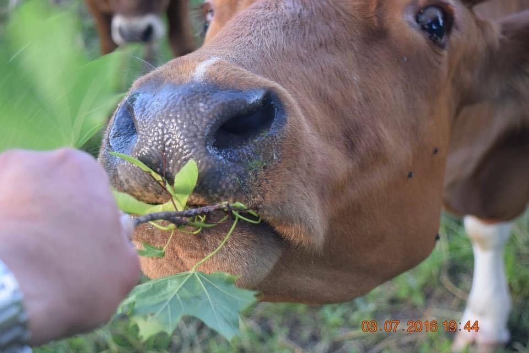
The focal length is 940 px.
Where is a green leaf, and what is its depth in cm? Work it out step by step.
Pixel: (188, 301)
Edges: (120, 307), (254, 299)
Apparent size = √((254 − 120)² + (307 − 299)²) = 134 px
True size ≈ 10.5 cm
Depth = focal length × true size / apparent size = 940 × 10.5 / 134 = 73.7 cm
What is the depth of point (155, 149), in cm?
80.8
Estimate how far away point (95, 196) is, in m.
0.61
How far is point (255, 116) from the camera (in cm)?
83.6
